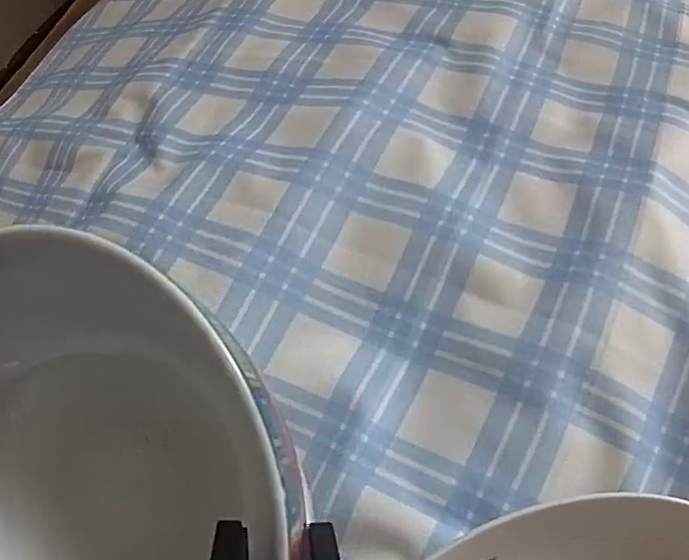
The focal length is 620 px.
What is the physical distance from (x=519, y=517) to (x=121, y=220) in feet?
0.700

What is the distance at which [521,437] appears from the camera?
0.677ft

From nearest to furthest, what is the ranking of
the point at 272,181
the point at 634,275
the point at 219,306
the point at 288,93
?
the point at 634,275 < the point at 219,306 < the point at 272,181 < the point at 288,93

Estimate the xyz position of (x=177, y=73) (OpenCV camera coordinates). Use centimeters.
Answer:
(-9.2, -12.2, 33.5)

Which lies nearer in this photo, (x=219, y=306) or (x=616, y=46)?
(x=219, y=306)

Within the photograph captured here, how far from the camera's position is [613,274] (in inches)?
8.84

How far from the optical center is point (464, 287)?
23.8 cm

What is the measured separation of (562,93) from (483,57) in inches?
1.76

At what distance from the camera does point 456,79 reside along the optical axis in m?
0.293

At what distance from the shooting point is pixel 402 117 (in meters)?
0.284

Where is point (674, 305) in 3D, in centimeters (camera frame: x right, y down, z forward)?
(12.9, 0.5, 21.7)

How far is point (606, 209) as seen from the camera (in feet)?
0.789

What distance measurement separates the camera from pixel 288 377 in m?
0.231

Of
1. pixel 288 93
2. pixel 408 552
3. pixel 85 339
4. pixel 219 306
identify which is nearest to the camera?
pixel 85 339

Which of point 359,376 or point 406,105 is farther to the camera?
point 406,105

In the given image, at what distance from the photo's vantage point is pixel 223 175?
11.00 inches

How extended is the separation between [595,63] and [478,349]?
17.1cm

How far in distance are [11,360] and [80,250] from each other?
42 millimetres

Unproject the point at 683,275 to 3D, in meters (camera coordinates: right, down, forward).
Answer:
(0.136, -0.007, 0.221)

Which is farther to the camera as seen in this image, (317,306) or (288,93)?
(288,93)

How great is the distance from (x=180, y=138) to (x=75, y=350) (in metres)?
0.195

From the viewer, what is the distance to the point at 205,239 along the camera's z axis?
0.262 metres
